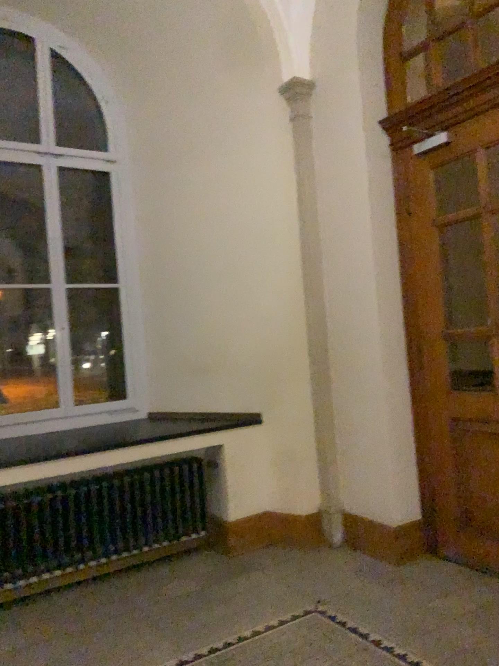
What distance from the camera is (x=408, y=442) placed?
12.0ft

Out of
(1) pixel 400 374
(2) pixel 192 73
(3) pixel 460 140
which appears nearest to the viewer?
(3) pixel 460 140

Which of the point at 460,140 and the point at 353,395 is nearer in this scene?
the point at 460,140

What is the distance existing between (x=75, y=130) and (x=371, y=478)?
3587 mm

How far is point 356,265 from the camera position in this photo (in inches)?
147

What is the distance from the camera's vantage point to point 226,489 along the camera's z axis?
397 centimetres

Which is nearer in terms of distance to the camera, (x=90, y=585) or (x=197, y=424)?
(x=90, y=585)

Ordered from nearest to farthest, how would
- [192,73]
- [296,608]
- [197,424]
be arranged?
[296,608] → [197,424] → [192,73]

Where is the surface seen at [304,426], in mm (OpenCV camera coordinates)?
(397, 719, 3971)

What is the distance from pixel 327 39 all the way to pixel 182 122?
129cm

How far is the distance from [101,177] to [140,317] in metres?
1.24

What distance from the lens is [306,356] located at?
13.1 feet

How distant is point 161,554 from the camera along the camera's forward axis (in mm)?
3789

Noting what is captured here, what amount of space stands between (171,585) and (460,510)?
1.82 metres

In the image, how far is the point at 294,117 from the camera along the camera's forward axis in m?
4.03

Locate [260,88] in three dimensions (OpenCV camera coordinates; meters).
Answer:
(0.08, -1.74, 4.09)

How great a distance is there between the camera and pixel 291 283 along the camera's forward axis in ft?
13.0

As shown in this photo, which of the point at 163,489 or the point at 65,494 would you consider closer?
the point at 65,494

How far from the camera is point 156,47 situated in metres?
4.41

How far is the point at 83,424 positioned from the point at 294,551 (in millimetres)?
1873

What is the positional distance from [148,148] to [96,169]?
0.46 metres

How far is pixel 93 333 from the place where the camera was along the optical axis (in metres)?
4.55

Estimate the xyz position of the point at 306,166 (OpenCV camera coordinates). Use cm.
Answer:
(42, -116, 405)
